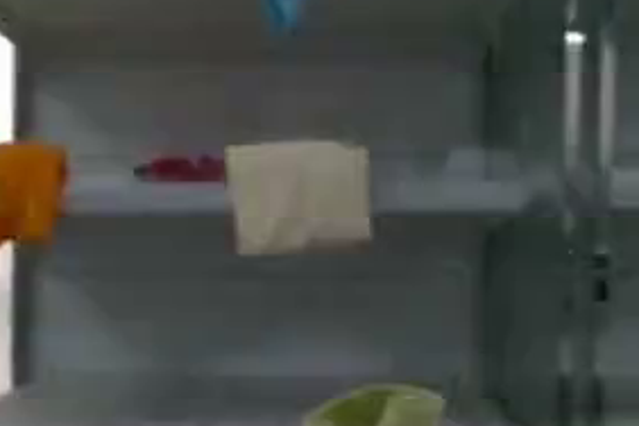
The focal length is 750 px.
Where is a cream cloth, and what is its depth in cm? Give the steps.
Position in the image: (293, 182)
Edge pixels: (231, 202), (368, 191)
Apparent size = sqrt((368 - 231)**2 + (202 - 191)**2) = 137 px
True size ~ 19.6 cm
Distance = focal length * true size / apparent size = 750 * 19.6 / 137 = 107.3 cm
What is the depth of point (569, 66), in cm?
92.4
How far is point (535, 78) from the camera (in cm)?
106.2
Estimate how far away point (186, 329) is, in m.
1.464
